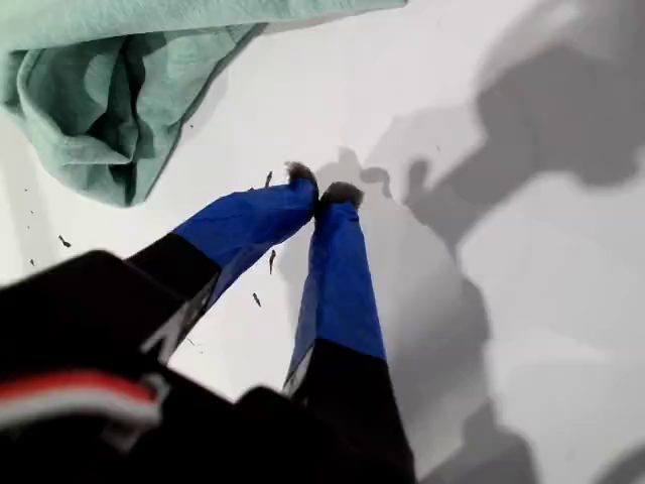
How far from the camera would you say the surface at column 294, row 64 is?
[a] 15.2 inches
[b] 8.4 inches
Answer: b
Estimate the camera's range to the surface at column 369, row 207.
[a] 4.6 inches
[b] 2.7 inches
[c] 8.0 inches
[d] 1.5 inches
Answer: c
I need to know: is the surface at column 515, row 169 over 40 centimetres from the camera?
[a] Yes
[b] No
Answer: b
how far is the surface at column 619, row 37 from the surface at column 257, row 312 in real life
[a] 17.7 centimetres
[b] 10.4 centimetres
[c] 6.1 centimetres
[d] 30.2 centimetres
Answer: a
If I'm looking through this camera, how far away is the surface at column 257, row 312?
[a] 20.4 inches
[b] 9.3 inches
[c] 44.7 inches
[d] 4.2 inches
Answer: b
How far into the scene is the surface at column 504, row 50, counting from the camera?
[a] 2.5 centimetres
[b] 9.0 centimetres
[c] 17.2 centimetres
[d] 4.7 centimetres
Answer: c
